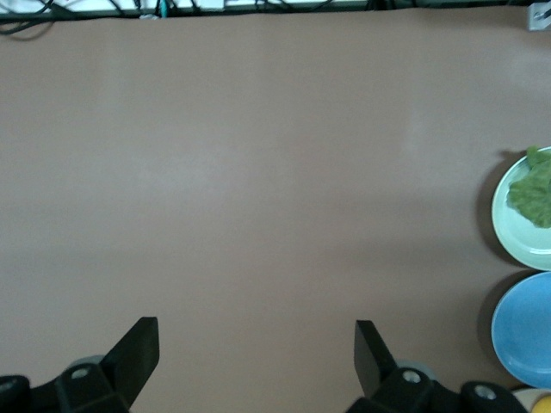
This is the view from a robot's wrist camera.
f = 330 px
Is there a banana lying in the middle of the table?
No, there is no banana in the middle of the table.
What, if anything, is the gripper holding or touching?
The gripper does not appear to be holding or touching anything.
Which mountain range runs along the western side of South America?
The Andes
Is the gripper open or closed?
The gripper is open, with its two fingers spread well apart.
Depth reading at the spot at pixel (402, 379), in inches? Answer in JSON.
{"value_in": 4.0}
